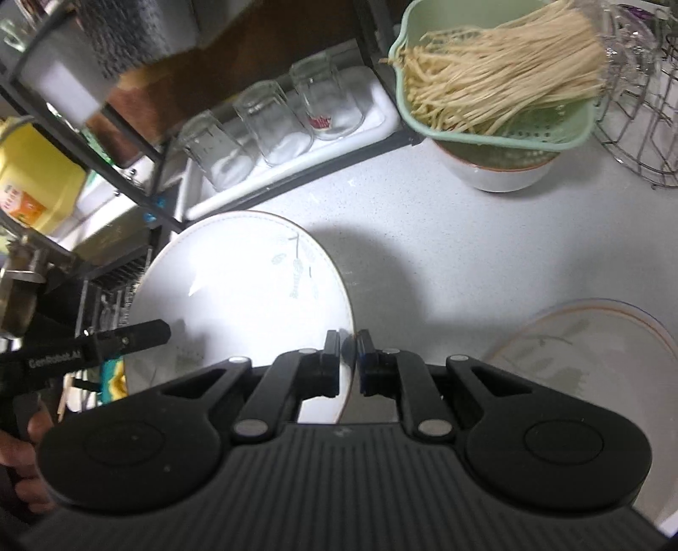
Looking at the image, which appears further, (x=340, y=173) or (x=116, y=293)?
(x=116, y=293)

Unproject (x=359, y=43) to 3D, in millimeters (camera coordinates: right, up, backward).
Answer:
(17, 231, -279)

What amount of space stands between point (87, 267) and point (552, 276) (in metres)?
0.67

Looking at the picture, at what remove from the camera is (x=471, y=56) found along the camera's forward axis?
0.17 metres

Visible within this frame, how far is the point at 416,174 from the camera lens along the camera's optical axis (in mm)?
280

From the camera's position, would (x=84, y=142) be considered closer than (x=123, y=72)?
No

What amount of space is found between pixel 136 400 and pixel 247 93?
31.4 centimetres

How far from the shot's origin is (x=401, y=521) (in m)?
0.03

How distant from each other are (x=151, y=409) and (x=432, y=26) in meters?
0.27

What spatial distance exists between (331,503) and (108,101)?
411 mm

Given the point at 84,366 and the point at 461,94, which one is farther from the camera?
the point at 461,94

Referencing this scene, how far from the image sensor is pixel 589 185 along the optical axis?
0.22 meters

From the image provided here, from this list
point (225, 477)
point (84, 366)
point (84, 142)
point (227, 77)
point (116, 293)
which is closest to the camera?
point (225, 477)

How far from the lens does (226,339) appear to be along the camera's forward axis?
0.20 m

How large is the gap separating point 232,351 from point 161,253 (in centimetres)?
8.5

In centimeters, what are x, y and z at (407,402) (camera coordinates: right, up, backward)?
(1.5, -3.3, -6.6)

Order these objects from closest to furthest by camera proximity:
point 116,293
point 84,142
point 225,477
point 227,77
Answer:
point 225,477 < point 84,142 < point 227,77 < point 116,293

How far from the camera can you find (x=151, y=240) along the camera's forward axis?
383mm

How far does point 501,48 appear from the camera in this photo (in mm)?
150

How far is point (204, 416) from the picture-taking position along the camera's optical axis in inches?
2.17

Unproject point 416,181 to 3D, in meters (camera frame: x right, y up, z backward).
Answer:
(0.067, 0.071, -0.277)

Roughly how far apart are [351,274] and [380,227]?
4.7cm

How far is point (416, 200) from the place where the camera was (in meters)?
0.27
